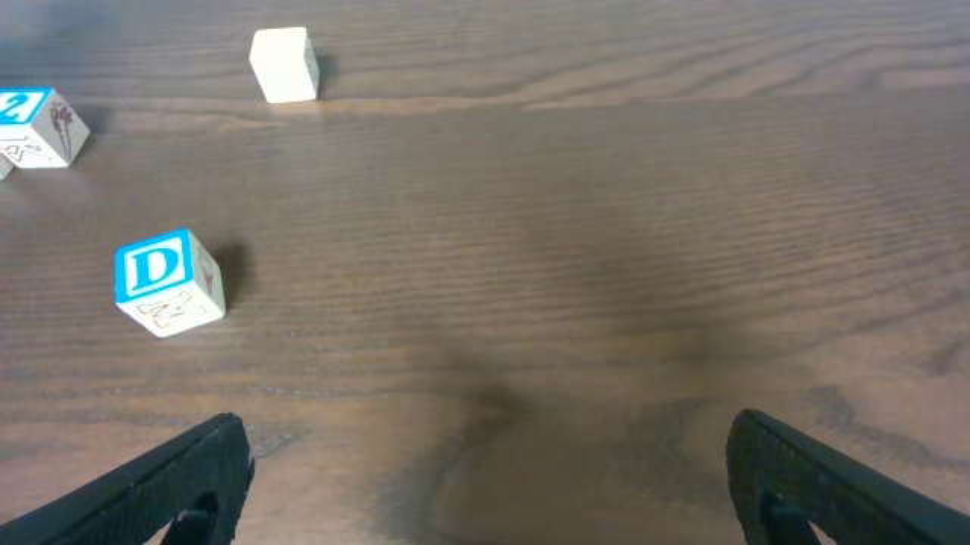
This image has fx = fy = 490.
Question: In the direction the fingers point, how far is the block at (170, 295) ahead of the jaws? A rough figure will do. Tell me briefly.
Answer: Still 0.10 metres.

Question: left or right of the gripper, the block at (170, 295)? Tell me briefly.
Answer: Left.

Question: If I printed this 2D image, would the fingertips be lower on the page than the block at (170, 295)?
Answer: Yes.

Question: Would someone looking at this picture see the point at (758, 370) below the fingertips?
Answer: No.

